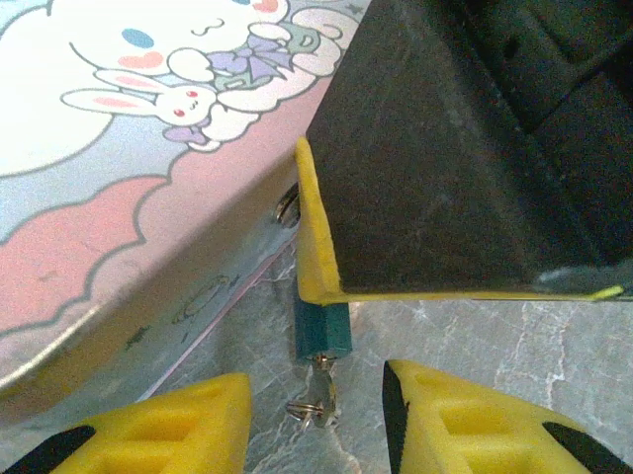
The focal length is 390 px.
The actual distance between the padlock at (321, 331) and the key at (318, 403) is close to 4.2 centimetres.
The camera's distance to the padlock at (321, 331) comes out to 9.9 centimetres.
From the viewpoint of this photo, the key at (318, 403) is 12.7 centimetres away.
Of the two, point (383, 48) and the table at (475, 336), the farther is the table at (475, 336).
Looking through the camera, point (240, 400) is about 8.1 centimetres away.
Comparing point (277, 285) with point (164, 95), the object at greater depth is point (277, 285).
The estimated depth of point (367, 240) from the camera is 6.2 centimetres.
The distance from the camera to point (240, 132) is 8.1 centimetres.
